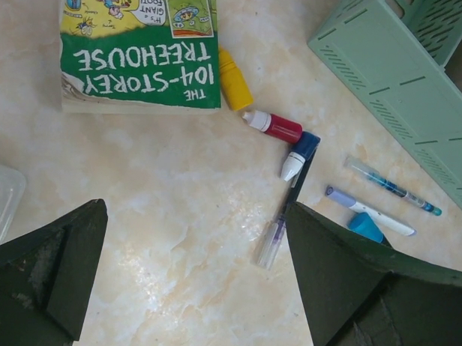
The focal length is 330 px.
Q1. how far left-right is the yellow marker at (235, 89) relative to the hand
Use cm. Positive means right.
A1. 3.8

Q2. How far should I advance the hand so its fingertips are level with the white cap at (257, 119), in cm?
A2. 14.5

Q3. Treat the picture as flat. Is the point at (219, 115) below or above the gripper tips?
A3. above

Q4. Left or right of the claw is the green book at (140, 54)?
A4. left

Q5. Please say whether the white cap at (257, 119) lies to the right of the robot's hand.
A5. yes

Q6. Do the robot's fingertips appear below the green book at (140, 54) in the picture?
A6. yes

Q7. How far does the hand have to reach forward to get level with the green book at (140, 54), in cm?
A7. 15.2

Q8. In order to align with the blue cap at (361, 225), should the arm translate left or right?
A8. right

